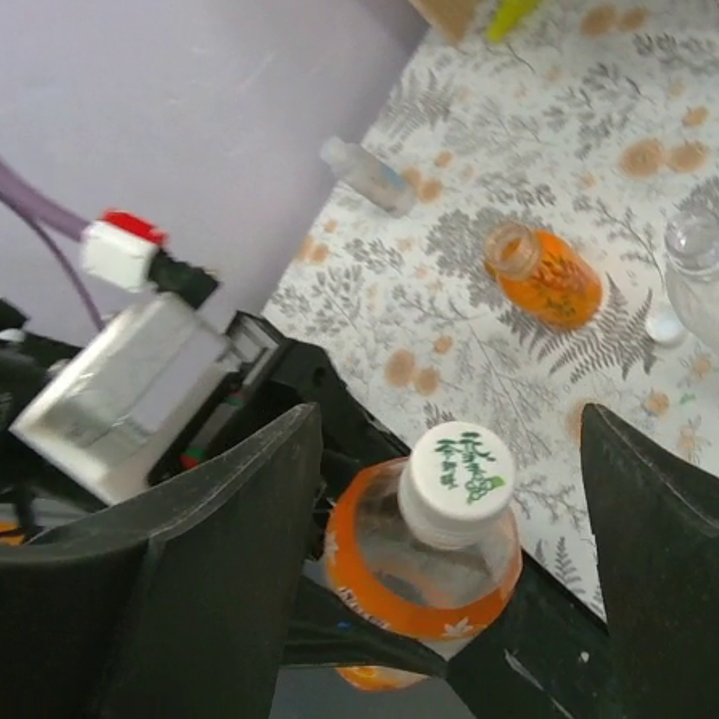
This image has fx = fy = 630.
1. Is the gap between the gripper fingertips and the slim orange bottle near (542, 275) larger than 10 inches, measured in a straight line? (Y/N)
Y
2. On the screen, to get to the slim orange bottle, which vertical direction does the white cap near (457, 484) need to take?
up
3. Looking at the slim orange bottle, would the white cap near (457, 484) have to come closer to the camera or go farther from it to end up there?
farther
